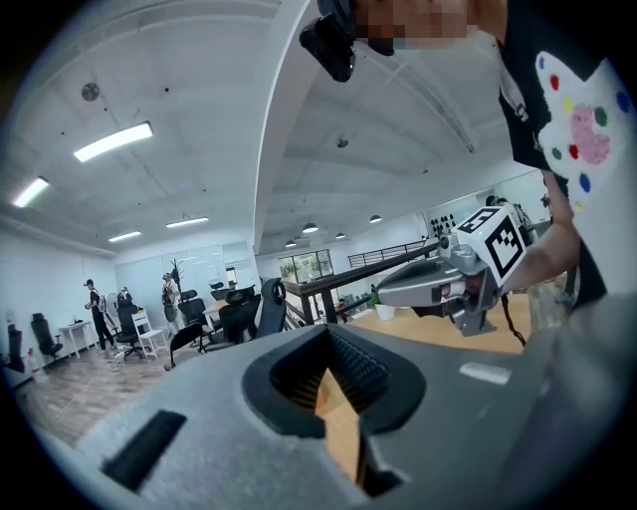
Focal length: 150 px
Is it more than 4 m from the camera to the spot at (365, 258)?
A: Yes
B: No
A
Estimate the distance between the camera and the spot at (387, 333).
A: 0.93 m
B: 0.61 m
B
What distance separates the spot at (450, 255) from the camera?
A: 0.11 m
B: 0.27 m
C: 0.07 m
D: 0.17 m
D
is the spot at (292, 126) nearer to camera compared to the spot at (235, 134)
A: No
B: Yes
B
How far away from the viewer does the spot at (359, 145) sit?
A: 5.96 m
B: 3.33 m
B
